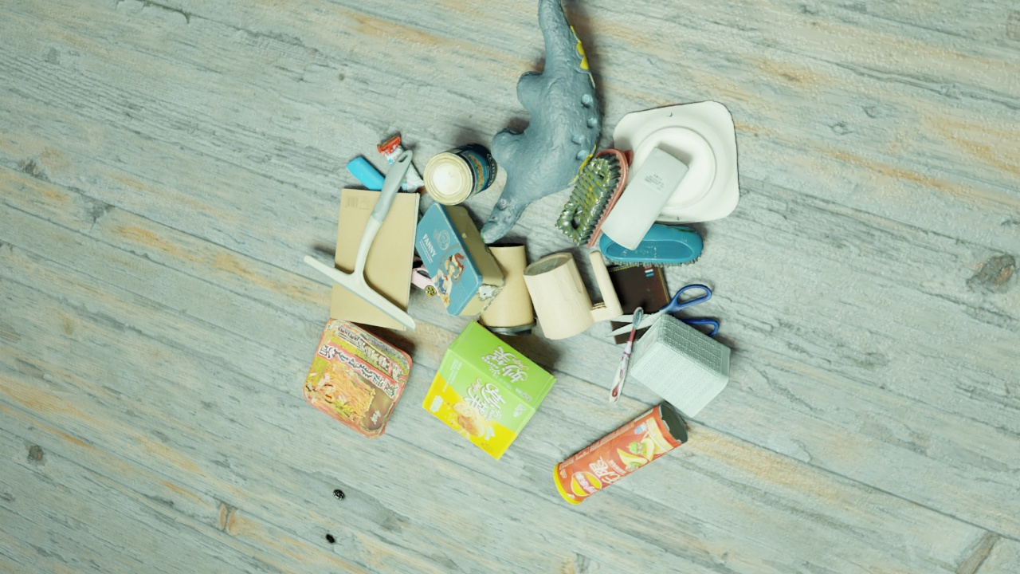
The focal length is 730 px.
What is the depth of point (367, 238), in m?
1.093
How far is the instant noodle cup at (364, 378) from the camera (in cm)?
124.0
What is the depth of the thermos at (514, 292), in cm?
111.0
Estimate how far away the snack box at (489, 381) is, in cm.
113.2
